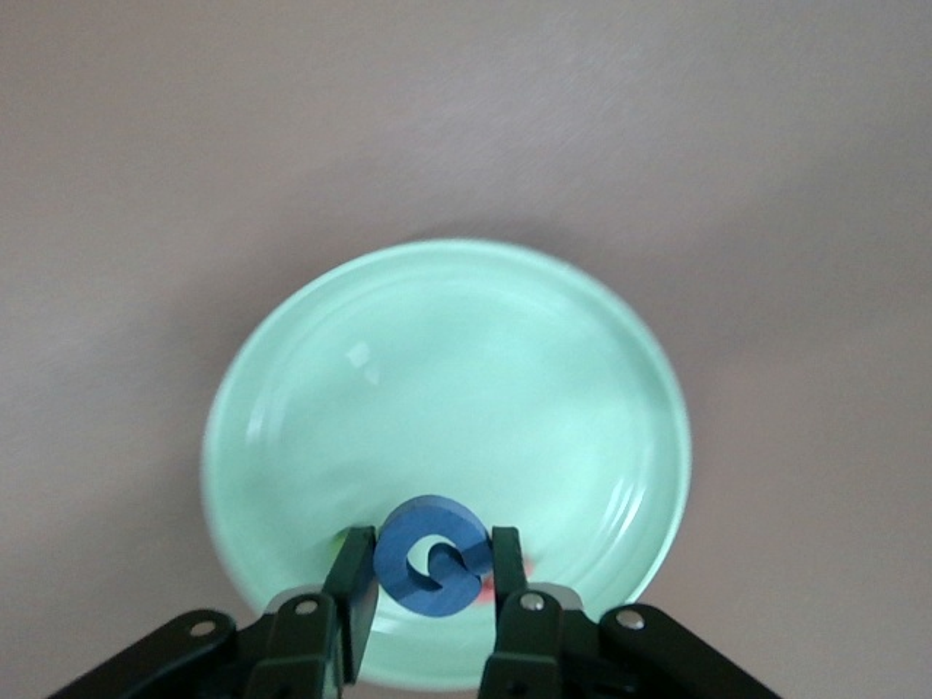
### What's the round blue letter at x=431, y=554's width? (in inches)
That'd be about 1.1 inches.

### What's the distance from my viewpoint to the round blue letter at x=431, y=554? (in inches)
Approximately 5.8 inches.

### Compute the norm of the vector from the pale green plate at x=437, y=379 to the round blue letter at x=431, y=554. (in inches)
Close to 4.1 inches.

